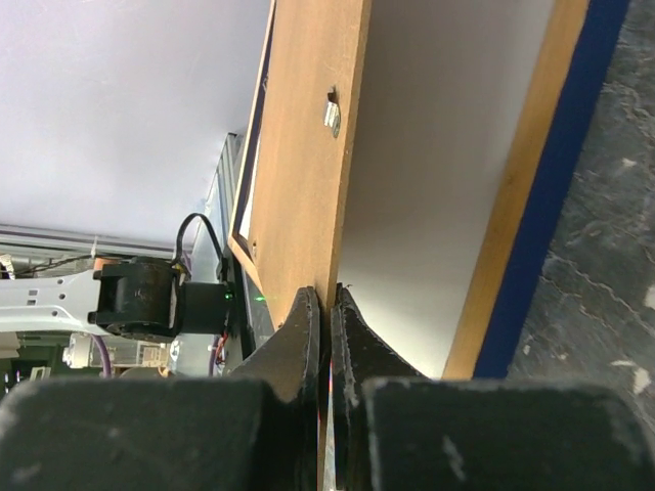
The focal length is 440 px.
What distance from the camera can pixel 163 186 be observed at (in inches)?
30.53

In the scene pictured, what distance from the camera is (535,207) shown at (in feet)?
0.54

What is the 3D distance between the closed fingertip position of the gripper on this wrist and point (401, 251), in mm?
94

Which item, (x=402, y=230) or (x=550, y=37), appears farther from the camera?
(x=402, y=230)

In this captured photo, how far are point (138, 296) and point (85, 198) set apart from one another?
38.6 cm

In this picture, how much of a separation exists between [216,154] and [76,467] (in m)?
0.76

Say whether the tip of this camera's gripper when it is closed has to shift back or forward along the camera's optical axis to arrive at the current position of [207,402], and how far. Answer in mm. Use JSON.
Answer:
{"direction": "back", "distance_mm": 117}

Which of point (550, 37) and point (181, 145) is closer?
point (550, 37)

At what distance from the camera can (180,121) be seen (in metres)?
0.69

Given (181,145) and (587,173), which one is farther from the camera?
(181,145)

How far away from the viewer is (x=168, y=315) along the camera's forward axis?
19.20 inches

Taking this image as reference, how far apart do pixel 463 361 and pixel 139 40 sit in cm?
60.1

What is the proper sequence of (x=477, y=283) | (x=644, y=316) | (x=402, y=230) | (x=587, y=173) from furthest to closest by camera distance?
1. (x=402, y=230)
2. (x=477, y=283)
3. (x=587, y=173)
4. (x=644, y=316)

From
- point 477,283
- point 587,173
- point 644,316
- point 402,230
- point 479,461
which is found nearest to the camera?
point 479,461

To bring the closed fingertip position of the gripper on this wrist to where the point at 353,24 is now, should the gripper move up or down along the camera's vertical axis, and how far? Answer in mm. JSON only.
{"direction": "up", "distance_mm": 78}

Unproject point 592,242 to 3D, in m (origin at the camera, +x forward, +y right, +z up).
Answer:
(0.153, 0.093, 0.001)

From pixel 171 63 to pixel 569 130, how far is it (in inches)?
23.38

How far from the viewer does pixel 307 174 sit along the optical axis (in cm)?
16.3

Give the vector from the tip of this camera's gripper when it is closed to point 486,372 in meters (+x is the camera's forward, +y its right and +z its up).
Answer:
(0.027, 0.064, -0.034)

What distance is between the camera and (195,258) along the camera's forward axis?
2.770 ft

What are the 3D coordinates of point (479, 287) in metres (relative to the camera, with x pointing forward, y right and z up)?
(0.177, 0.061, -0.017)

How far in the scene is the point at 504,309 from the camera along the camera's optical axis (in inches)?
6.74

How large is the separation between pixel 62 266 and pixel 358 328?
89.3 cm

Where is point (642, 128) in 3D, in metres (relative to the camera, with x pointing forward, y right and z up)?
(0.142, 0.103, 0.038)

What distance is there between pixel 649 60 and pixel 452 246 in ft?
0.32

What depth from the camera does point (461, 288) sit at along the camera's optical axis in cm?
19.7

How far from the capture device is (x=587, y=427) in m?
0.03
